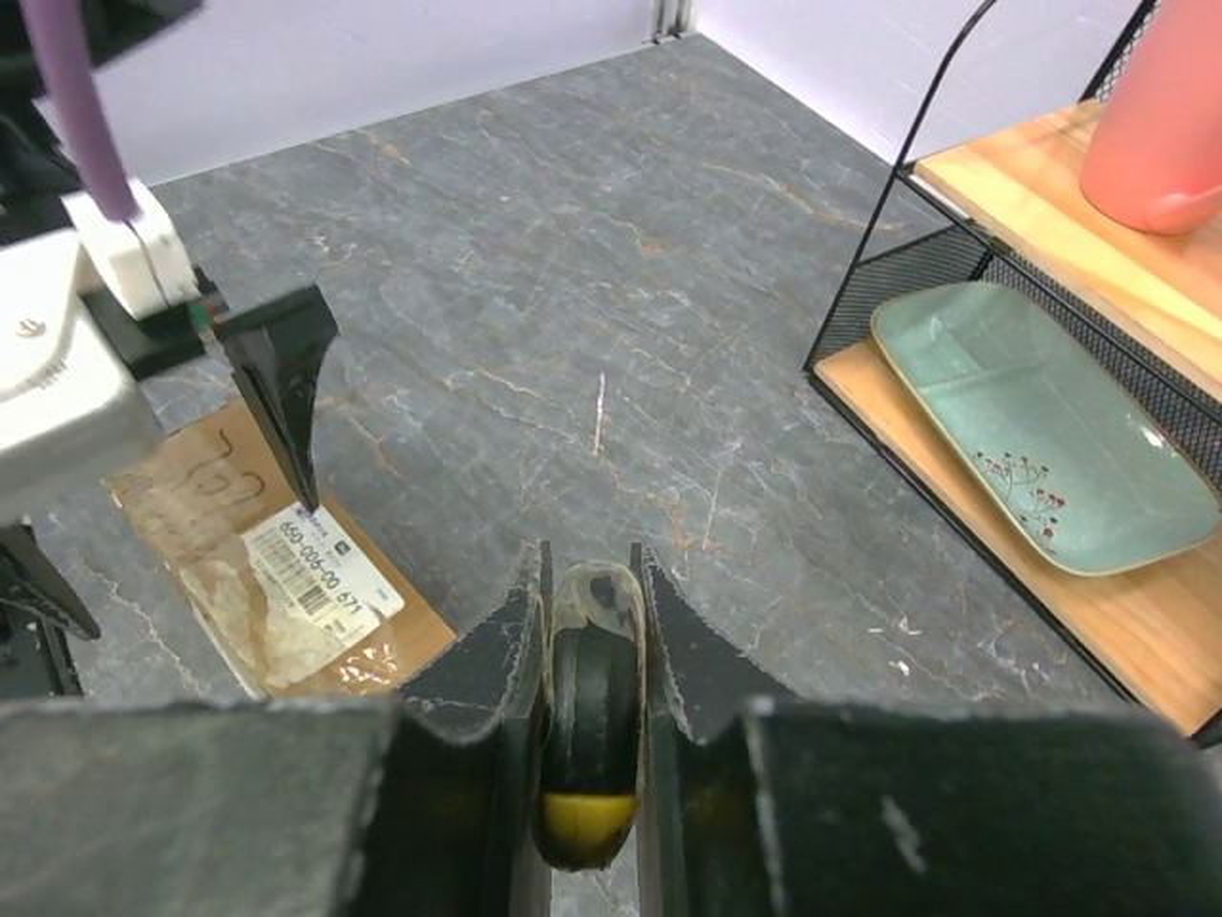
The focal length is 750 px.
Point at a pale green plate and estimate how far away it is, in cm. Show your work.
Pixel: (1075, 463)
Endpoints: (922, 292), (1160, 558)
Span in the image = √((1160 − 922)² + (558 − 292)²) = 357 px
Actual span ≈ 21.7 cm
Distance = focal length × actual span / span in the image = 750 × 21.7 / 357 = 45.6 cm
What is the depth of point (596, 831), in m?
0.087
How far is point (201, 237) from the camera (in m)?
0.551
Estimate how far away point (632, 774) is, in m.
0.091
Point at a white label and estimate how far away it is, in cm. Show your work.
Pixel: (316, 574)
Endpoints: (281, 604), (356, 545)
Span in the image = √((356 − 281)² + (604 − 545)²) = 95 px
Actual span ≈ 3.9 cm
Distance = focal length × actual span / span in the image = 750 × 3.9 / 95 = 30.8 cm
